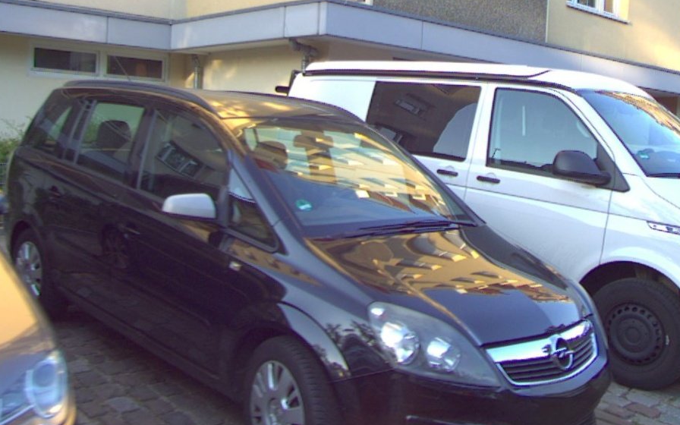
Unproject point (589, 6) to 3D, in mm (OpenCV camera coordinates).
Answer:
(4951, -3949, 14883)

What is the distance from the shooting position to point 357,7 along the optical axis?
984 centimetres

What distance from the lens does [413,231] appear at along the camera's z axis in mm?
3662

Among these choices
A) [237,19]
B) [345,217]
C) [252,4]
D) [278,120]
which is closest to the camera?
[345,217]

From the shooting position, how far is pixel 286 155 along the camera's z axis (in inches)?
205

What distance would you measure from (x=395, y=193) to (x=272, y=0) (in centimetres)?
788

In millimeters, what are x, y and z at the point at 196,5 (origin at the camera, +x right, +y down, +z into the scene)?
(-2547, -3512, 13033)

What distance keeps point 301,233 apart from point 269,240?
180 mm

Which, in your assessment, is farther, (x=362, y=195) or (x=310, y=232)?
(x=362, y=195)

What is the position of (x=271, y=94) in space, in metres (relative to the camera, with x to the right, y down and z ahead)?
(-0.48, -0.78, 5.13)

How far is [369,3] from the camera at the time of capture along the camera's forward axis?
9.93 meters

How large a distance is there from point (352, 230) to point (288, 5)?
7.22 m

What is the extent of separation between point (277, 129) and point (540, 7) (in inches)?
407

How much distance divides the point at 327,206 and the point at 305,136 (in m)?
0.56

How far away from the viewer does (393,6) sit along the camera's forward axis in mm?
10340

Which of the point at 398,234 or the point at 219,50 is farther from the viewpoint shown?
the point at 219,50

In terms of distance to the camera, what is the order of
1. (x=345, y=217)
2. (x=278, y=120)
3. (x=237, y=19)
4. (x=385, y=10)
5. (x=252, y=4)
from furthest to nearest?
(x=252, y=4) > (x=237, y=19) > (x=385, y=10) > (x=278, y=120) > (x=345, y=217)

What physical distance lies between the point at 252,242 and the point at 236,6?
940cm

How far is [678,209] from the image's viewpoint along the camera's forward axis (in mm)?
4655

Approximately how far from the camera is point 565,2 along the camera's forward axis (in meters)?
14.3

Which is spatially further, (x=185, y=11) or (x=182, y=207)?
(x=185, y=11)

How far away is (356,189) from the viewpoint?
444 cm

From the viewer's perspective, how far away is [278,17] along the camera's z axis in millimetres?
10240
